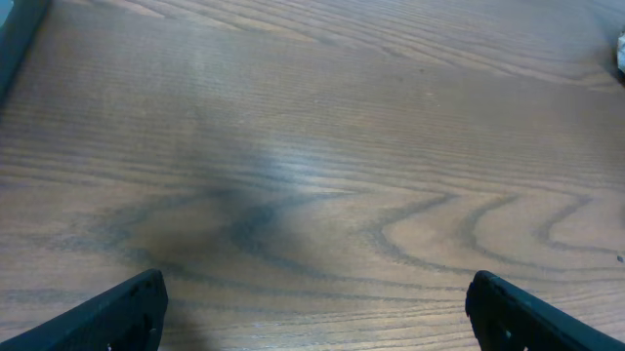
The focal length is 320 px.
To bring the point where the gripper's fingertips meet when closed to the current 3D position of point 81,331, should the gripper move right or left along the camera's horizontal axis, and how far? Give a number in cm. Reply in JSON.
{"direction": "left", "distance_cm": 4.7}

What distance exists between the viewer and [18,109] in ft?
0.758

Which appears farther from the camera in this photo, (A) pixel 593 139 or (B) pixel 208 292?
(A) pixel 593 139

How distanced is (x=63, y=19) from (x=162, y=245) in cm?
22.2

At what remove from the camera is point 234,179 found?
25.6cm

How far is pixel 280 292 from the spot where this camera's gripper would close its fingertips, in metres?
0.146

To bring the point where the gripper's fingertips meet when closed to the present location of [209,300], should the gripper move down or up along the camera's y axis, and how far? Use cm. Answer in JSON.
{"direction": "down", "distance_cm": 5.1}

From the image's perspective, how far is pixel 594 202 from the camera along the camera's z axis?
0.372 m

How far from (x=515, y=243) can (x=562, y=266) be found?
0.189ft

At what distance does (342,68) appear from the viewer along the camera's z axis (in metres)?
0.346

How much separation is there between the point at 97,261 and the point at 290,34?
0.279 meters

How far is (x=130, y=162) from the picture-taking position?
0.238 meters

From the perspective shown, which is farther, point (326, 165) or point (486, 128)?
point (486, 128)

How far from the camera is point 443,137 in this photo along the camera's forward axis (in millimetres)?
345

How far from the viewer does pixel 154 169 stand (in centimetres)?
24.1

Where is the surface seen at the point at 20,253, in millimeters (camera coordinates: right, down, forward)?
(-184, 48, 196)

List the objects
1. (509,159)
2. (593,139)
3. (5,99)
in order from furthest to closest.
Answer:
(593,139) → (509,159) → (5,99)

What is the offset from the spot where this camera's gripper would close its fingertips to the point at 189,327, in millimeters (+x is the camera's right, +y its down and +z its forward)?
(-80, 65, 110)

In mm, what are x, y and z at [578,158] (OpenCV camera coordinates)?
(335, -22, 399)

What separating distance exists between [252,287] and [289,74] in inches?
8.12

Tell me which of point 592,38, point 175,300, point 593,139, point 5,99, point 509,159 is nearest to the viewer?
point 175,300

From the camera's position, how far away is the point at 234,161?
0.863 ft

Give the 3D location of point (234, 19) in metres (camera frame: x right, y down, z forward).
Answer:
(-0.085, -0.165, 0.332)

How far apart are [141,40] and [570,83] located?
0.573m

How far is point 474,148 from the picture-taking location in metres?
0.352

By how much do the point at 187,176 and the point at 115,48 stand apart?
0.459 feet

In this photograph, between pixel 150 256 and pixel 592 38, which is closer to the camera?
pixel 150 256
